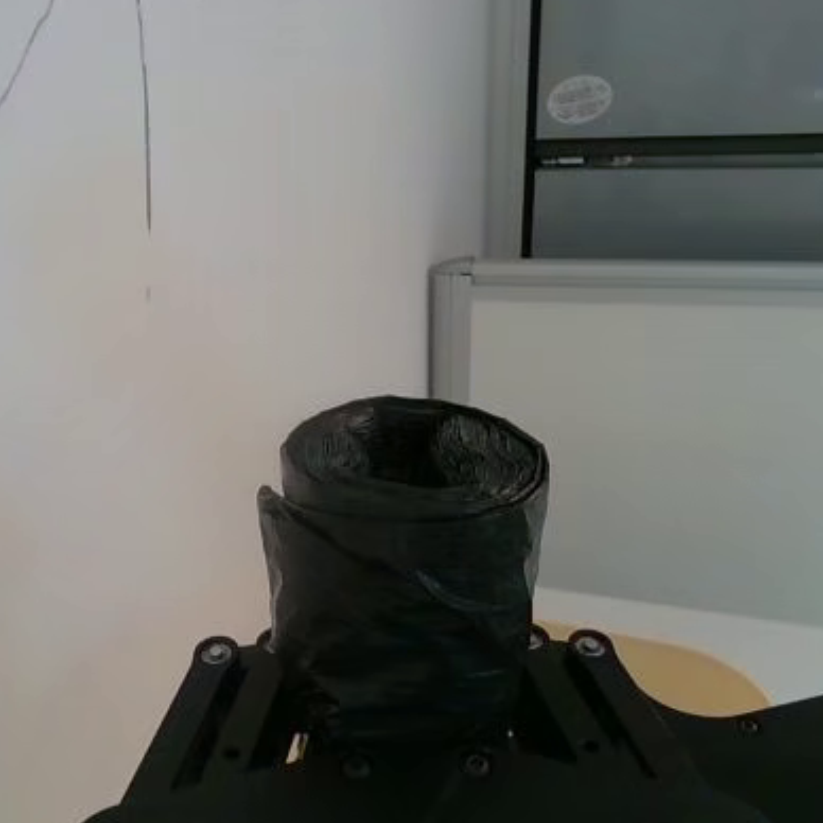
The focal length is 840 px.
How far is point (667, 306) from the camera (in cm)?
75.3
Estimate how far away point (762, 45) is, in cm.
97.7
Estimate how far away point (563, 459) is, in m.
0.82
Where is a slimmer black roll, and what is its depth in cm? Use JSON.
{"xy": [404, 527], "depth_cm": 12.2}
